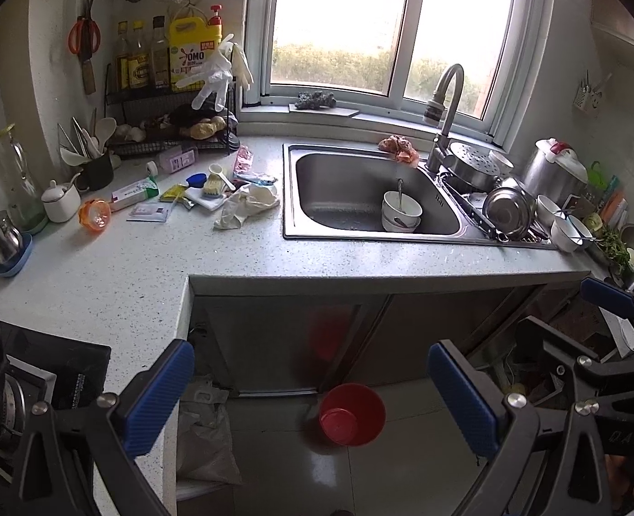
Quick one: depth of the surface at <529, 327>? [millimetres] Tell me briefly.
Estimated at 103 millimetres.
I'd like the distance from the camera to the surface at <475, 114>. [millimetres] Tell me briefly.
About 955 millimetres from the camera.
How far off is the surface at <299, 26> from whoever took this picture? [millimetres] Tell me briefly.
Looks like 645 millimetres.
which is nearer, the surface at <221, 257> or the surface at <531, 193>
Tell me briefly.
Looks like the surface at <221, 257>.
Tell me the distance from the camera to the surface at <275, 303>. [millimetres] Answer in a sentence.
Its depth is about 489 millimetres.
